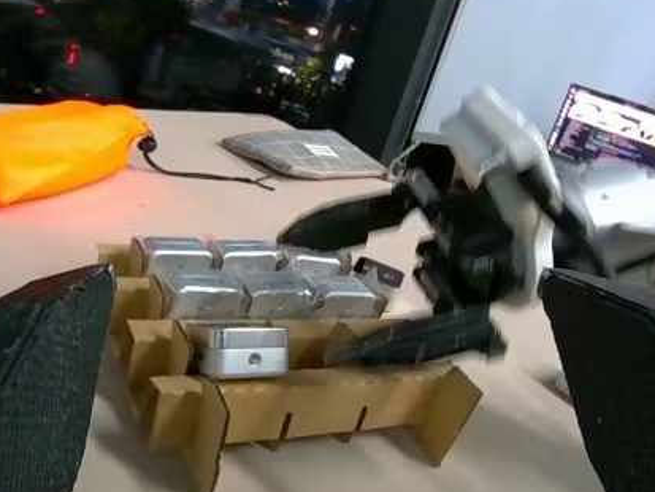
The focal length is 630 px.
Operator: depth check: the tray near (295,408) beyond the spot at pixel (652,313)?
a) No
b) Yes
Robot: b) Yes
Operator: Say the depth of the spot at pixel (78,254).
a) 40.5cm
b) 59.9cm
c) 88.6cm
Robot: a) 40.5cm
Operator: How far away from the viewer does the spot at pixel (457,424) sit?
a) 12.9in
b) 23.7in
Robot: a) 12.9in
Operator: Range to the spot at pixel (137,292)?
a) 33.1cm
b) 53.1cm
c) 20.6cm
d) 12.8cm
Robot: a) 33.1cm
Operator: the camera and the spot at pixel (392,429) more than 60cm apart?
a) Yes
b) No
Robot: b) No
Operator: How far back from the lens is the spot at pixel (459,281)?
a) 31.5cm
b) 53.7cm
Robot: a) 31.5cm
